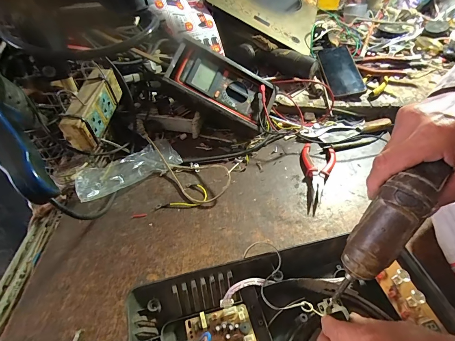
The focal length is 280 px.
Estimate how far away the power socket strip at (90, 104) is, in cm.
42.1
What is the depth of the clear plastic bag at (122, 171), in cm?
47.5
